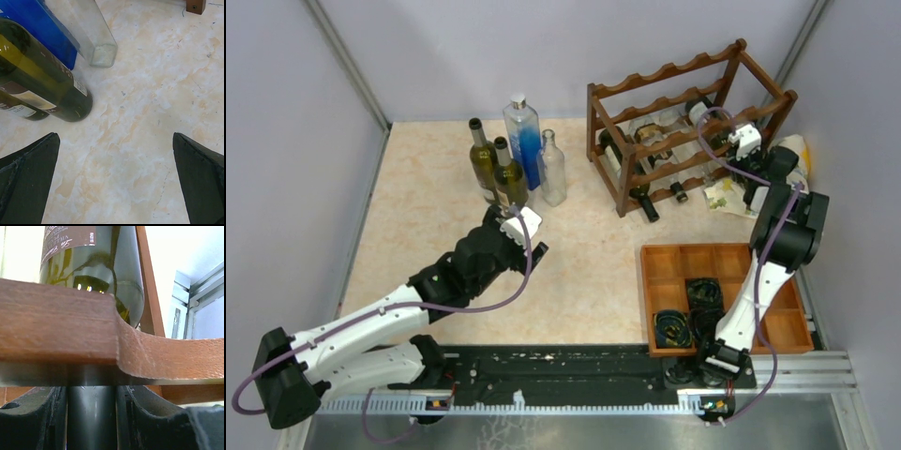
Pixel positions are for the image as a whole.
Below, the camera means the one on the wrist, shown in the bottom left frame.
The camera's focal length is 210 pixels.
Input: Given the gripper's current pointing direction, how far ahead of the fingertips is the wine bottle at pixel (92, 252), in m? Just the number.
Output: 0.018
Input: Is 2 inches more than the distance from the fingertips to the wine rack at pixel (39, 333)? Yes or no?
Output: no
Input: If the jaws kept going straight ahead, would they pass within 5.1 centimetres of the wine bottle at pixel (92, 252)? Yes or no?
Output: no
